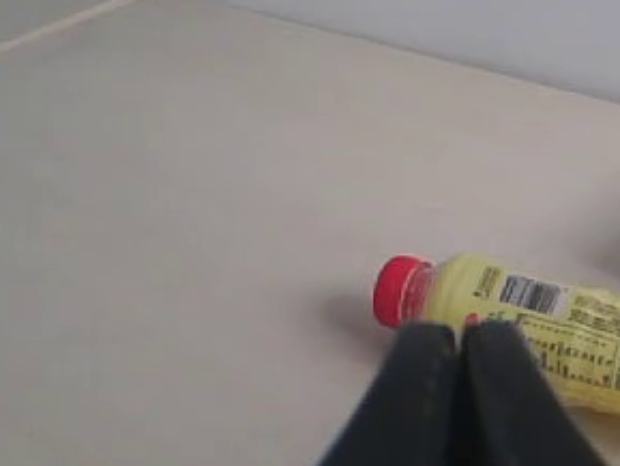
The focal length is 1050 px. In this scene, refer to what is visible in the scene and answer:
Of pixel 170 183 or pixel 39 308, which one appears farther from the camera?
pixel 170 183

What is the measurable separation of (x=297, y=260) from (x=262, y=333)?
0.074m

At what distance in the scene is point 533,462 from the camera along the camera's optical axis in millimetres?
87

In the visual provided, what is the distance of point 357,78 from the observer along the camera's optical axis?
922mm

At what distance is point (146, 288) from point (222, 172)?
142mm

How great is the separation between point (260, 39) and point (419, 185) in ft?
1.059

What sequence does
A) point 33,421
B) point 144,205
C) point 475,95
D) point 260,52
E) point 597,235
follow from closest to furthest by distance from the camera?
point 33,421, point 597,235, point 144,205, point 475,95, point 260,52

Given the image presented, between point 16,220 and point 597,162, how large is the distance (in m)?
0.416

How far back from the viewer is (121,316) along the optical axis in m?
0.671

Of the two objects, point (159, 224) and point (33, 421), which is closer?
point (33, 421)

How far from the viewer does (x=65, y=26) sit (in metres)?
1.090

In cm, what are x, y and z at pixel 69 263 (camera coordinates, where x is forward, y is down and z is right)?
(72.7, 1.8, -15.4)

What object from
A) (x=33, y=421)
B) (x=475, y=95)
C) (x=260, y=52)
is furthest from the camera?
(x=260, y=52)

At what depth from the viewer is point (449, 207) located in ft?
2.398

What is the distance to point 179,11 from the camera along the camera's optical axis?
1.094 metres

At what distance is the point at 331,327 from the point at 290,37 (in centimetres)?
44.9

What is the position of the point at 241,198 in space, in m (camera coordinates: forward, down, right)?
(0.772, -0.025, -0.049)

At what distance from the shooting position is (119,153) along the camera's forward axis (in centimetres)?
84.7

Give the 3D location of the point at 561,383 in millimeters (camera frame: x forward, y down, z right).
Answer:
(527, 75, 124)

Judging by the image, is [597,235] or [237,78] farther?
[237,78]

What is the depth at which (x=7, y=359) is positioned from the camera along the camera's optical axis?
2.124 feet

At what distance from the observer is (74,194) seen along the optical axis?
0.803 metres

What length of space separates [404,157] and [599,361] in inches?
12.34
